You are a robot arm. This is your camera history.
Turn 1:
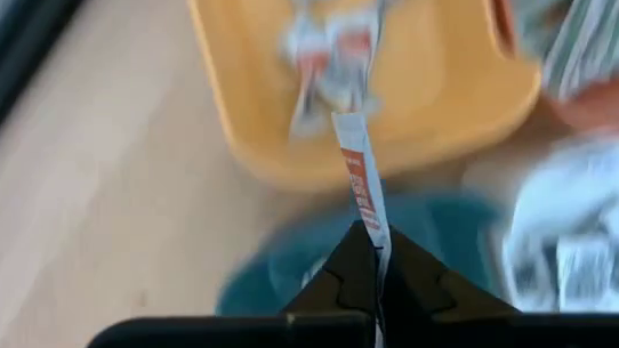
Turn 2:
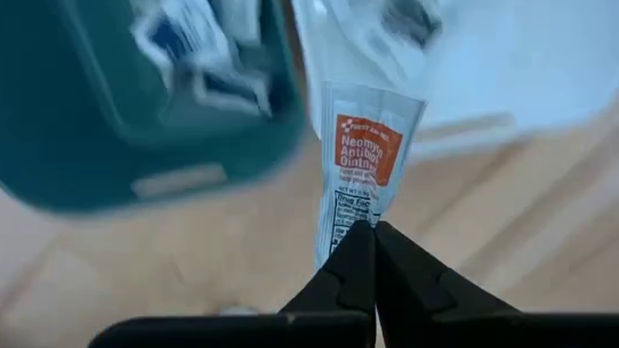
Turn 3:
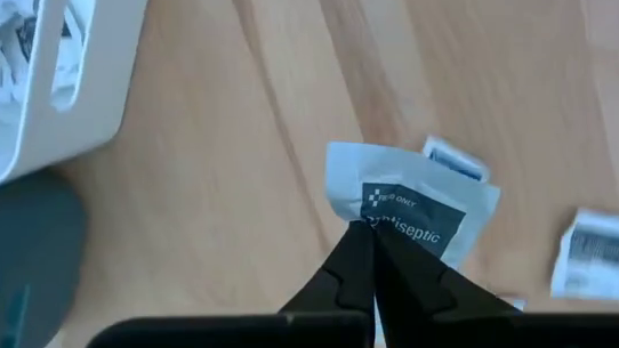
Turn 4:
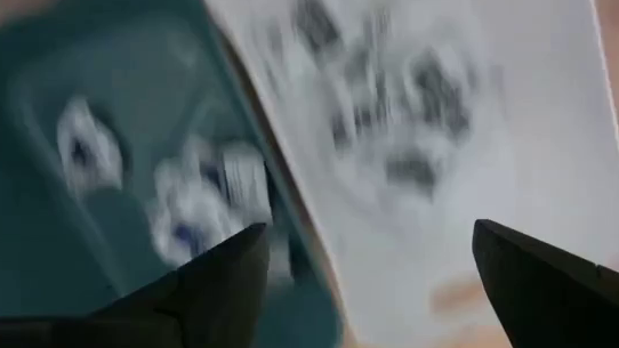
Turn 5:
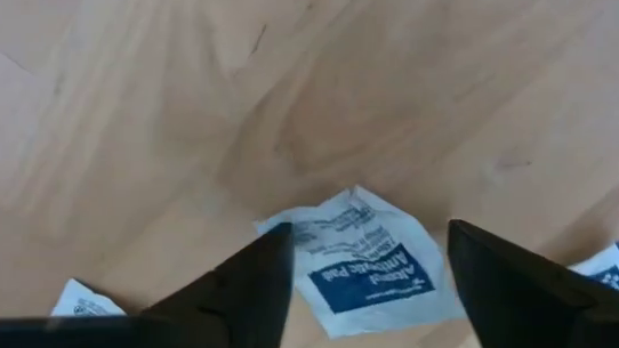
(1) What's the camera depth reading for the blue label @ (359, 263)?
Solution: Around 0.110 m.
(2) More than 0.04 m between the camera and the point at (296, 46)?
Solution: yes
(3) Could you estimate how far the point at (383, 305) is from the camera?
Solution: It's 0.117 m away.
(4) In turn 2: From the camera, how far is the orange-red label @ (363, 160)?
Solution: I'd say 0.106 m.
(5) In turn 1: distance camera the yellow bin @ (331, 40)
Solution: Around 0.221 m.
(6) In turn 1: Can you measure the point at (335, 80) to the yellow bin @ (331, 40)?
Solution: Approximately 0.024 m.
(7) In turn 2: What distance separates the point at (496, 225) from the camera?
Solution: 0.260 m.
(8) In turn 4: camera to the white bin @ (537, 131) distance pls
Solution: The white bin @ (537, 131) sits about 0.221 m away.
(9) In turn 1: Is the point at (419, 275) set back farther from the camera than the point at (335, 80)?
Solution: no
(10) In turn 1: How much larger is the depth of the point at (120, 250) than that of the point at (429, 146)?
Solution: I'd say 0.079 m.
